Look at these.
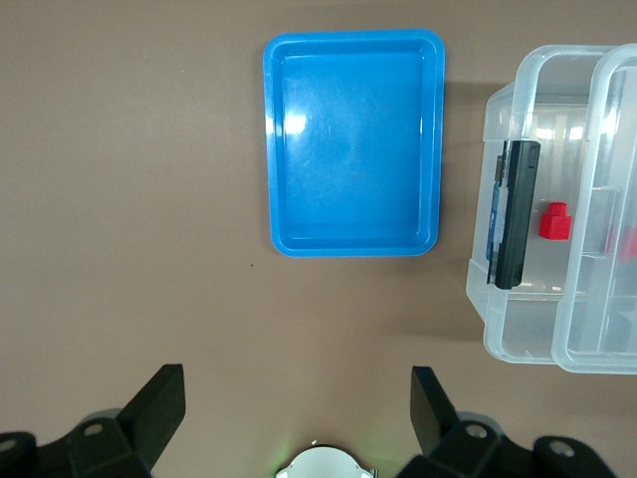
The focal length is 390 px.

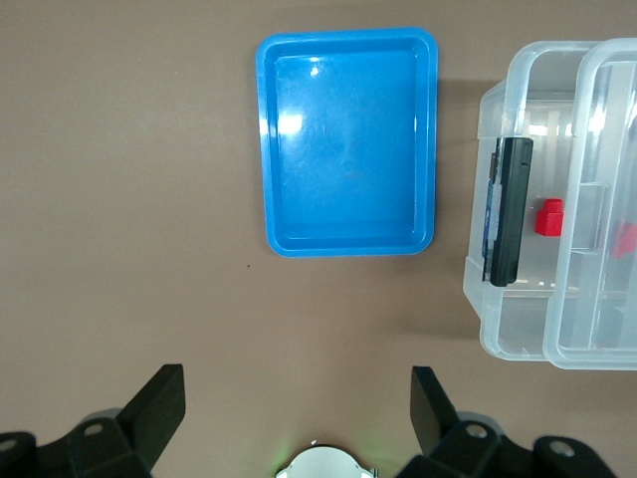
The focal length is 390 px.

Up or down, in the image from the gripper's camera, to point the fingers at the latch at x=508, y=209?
up
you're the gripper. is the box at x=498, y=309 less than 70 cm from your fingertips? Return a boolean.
True
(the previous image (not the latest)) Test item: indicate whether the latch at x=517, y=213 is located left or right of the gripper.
right
